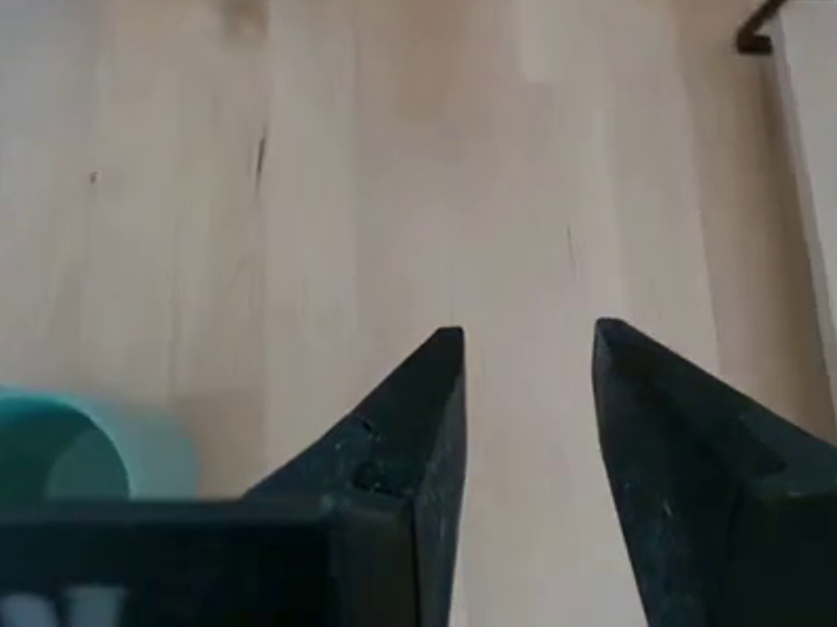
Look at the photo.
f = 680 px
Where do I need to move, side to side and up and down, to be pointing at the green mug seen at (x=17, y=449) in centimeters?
Left 19.7 cm / down 12.2 cm.
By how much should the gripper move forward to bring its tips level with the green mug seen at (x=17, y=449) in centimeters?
~14.0 cm.
